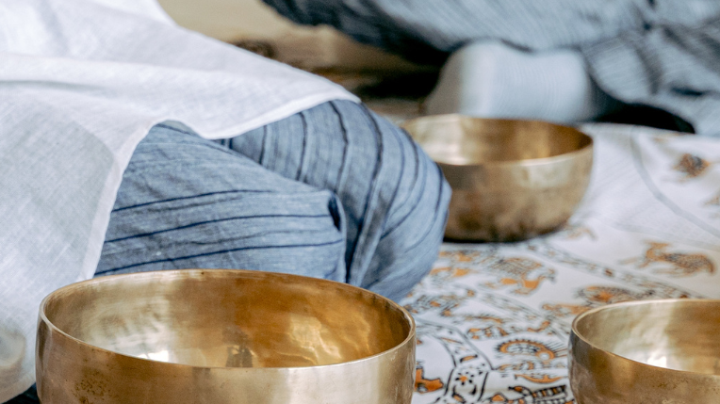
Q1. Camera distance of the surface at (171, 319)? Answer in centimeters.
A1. 98 centimeters

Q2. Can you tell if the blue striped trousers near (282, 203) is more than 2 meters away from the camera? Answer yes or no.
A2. No

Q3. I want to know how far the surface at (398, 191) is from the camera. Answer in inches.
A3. 44 inches

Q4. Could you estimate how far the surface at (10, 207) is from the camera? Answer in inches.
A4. 39 inches

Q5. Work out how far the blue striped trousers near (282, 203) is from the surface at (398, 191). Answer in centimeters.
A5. 11 centimeters

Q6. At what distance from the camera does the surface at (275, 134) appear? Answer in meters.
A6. 1.09 meters

